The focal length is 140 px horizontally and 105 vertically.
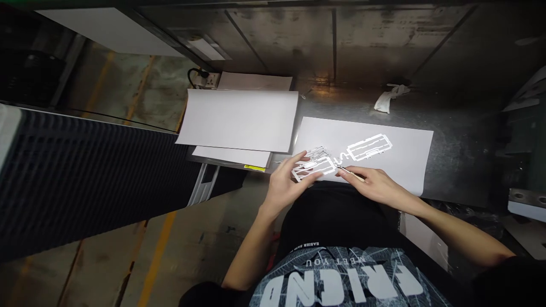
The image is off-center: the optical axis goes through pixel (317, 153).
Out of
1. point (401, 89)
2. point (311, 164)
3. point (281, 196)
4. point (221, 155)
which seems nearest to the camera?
point (281, 196)

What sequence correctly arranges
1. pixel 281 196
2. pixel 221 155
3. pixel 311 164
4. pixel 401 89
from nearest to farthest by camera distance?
1. pixel 281 196
2. pixel 311 164
3. pixel 401 89
4. pixel 221 155

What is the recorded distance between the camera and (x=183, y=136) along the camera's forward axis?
1.903 feet

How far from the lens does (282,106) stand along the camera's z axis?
52.4cm

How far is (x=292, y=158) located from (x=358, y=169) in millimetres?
136

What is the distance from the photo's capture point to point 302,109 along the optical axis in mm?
548

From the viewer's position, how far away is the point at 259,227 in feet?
0.844

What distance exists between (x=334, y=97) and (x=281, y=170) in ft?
1.515

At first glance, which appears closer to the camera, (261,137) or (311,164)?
(311,164)

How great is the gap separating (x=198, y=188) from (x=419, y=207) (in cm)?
126.0

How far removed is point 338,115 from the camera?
0.533 metres

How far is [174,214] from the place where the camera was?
5.216 ft

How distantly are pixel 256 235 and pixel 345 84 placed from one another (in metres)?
0.673

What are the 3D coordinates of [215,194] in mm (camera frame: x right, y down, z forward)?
(-824, 436, 1093)

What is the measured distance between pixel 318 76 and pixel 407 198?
600 millimetres

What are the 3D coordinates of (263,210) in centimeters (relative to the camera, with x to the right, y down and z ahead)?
(-10.2, 14.4, 25.7)

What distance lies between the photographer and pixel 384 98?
486 millimetres

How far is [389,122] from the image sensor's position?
513mm

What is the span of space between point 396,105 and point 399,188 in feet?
1.477

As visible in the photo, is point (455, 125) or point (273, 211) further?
point (455, 125)

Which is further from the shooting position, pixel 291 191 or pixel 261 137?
pixel 261 137

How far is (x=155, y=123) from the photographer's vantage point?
1.528 meters

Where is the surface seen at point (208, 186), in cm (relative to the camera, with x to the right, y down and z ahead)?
(-81.0, 32.6, 101.1)
